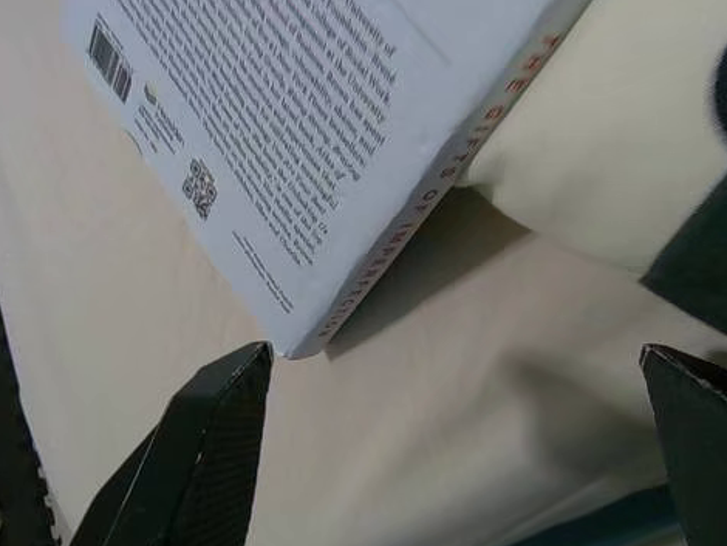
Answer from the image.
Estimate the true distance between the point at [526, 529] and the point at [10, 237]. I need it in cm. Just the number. 30.7
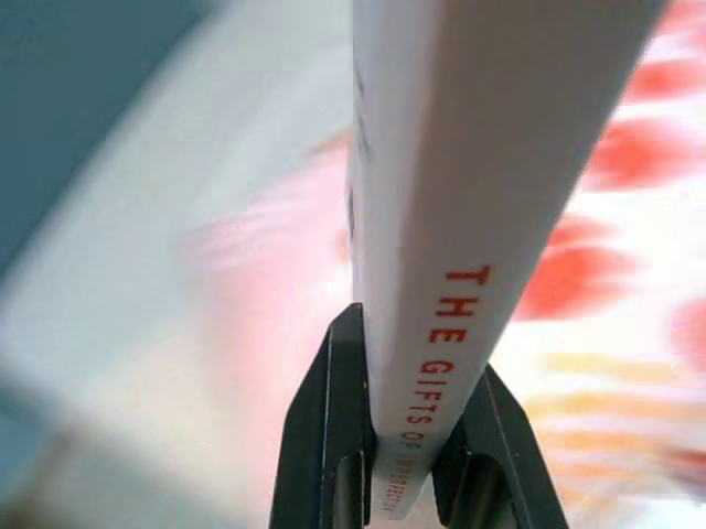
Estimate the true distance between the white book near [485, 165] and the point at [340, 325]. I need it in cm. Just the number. 5.1
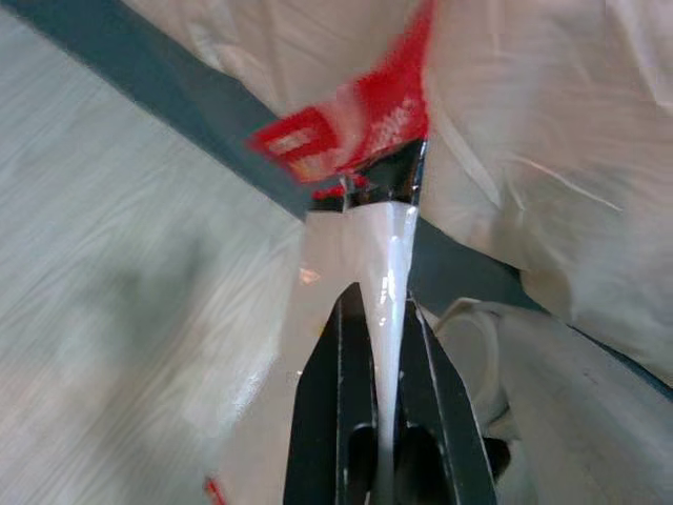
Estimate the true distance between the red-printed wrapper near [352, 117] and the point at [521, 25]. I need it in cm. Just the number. 18.8
